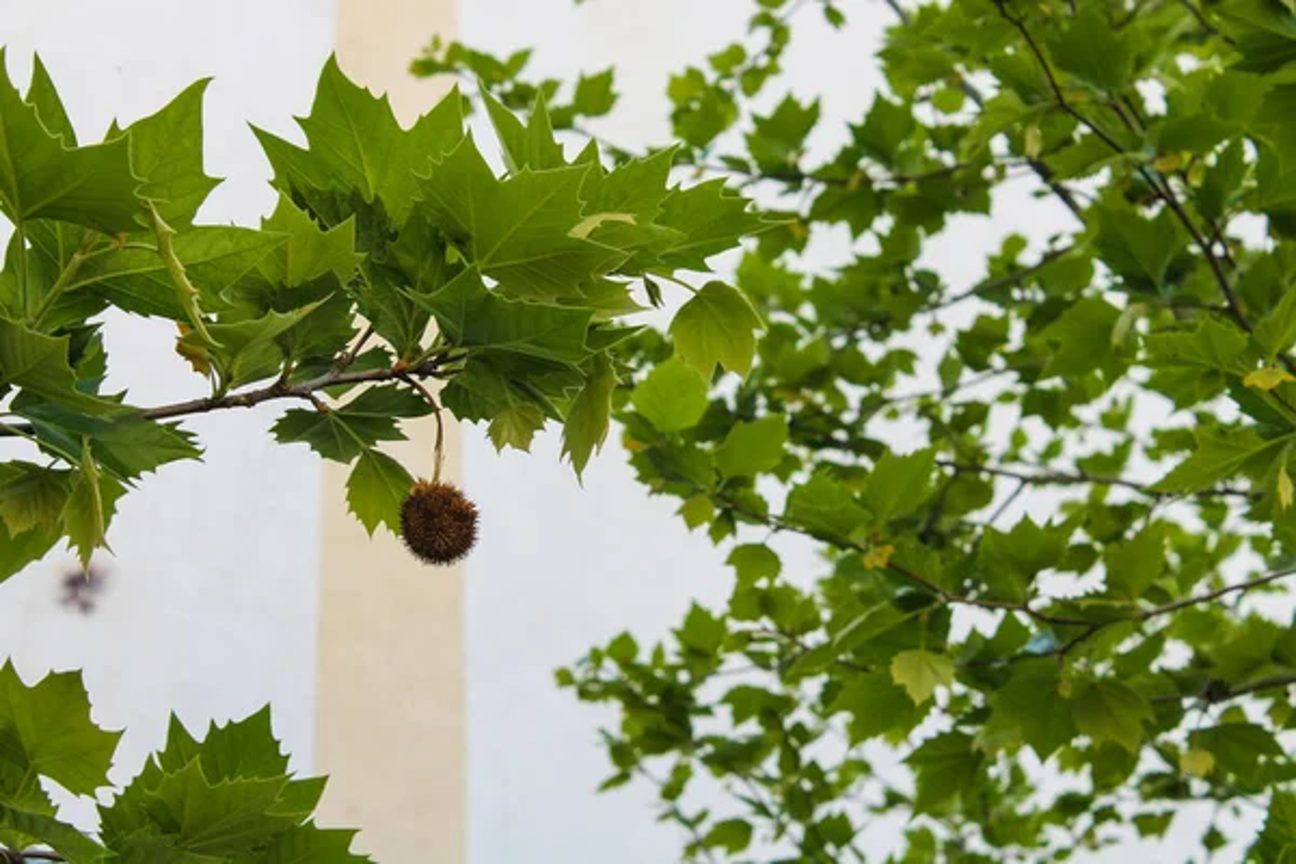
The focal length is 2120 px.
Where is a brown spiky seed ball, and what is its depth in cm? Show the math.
Position in the image: (439, 523)
Edge pixels: (415, 484), (459, 558)
Size in the image = √((459 − 415)² + (558 − 484)²) = 86 px
True size ≈ 2.8 cm
Distance from the camera = focal length × true size ÷ size in the image = 2120 × 2.8 ÷ 86 = 69.0 cm
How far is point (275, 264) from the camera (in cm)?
64.3
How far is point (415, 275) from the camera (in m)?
0.651
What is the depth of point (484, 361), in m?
0.657
